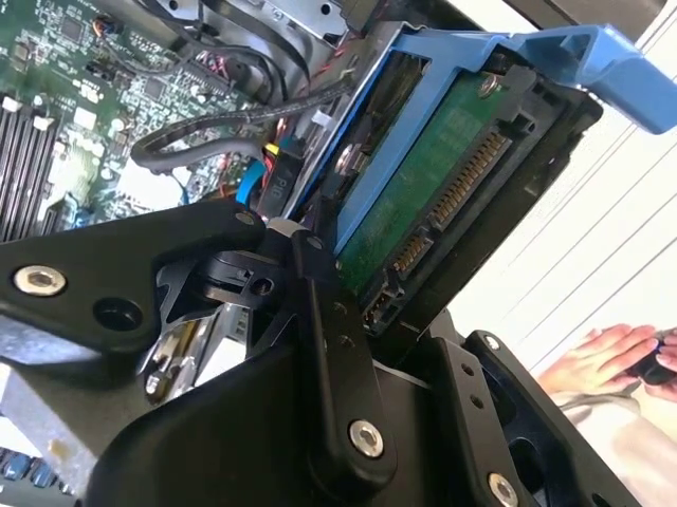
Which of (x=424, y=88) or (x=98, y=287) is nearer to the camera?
(x=98, y=287)

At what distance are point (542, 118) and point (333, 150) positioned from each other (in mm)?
109

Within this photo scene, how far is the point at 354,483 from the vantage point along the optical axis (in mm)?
60

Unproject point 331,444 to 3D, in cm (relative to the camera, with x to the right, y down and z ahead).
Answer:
(-0.1, 2.9, 6.2)

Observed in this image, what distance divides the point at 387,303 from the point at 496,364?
34mm

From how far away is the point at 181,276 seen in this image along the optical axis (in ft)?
0.315

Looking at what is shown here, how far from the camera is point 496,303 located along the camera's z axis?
408mm

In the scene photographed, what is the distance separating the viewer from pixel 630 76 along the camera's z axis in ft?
0.250

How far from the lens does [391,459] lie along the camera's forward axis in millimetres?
65

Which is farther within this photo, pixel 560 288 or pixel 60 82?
pixel 560 288

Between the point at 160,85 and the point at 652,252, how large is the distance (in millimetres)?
446

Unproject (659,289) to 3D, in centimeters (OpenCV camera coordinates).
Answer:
(40.8, 4.8, 52.4)

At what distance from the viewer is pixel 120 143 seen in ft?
1.013

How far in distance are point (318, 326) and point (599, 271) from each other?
402 mm

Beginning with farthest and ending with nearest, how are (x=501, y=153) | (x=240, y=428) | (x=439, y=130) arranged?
1. (x=439, y=130)
2. (x=501, y=153)
3. (x=240, y=428)

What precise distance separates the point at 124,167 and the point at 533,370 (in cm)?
45.0

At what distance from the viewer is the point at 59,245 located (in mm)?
73

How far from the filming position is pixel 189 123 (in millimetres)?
169

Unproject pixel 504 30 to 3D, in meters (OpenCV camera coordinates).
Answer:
(0.060, -0.079, 0.148)

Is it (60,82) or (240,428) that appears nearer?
(240,428)

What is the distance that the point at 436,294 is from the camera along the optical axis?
0.347 feet

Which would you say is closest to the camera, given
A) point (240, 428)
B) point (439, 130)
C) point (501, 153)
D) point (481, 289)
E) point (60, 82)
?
point (240, 428)
